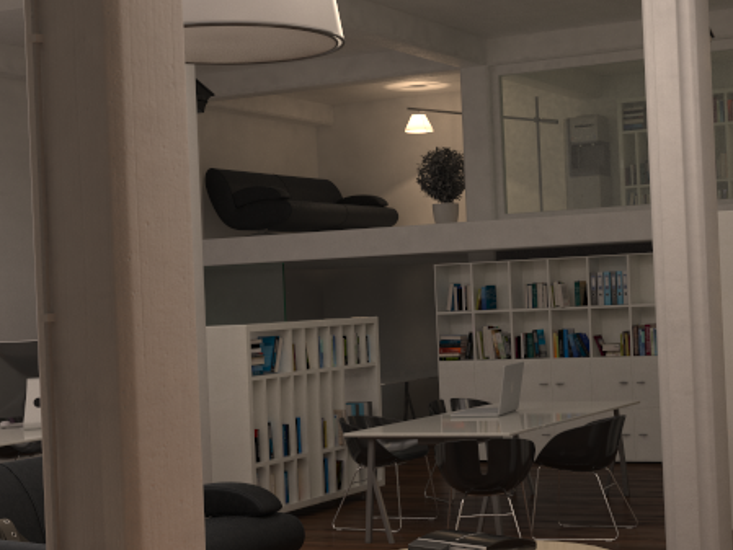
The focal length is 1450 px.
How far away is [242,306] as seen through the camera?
19678mm

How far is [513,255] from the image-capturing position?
59.7ft

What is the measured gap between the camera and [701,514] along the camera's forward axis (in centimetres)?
1039

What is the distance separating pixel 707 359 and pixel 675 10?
101 inches

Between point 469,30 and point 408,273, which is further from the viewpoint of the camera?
point 408,273

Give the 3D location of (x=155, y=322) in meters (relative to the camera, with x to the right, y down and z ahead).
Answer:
(-0.71, 0.16, 5.06)

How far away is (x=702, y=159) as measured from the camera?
1045 cm

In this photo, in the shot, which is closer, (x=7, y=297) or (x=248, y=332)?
(x=248, y=332)

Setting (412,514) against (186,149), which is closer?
(186,149)

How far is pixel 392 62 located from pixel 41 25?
1415 cm

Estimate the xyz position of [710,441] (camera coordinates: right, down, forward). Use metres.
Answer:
(2.51, 1.22, 10.39)

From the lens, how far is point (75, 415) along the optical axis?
16.5 feet

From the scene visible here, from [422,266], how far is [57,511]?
18.4 meters

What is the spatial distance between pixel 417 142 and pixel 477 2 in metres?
7.41

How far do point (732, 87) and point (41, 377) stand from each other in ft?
43.3

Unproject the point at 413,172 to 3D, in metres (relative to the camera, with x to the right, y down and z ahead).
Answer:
(0.77, -1.66, 23.41)

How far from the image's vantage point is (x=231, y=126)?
73.3ft

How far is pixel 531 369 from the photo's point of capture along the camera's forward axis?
1754 cm

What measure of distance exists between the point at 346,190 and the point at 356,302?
1.86 metres

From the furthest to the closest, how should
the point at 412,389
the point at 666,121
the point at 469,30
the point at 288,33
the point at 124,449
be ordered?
1. the point at 412,389
2. the point at 469,30
3. the point at 666,121
4. the point at 288,33
5. the point at 124,449

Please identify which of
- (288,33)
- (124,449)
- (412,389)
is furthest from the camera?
(412,389)

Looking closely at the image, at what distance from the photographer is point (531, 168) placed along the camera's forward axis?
59.8 ft

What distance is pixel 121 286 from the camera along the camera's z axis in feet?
16.3
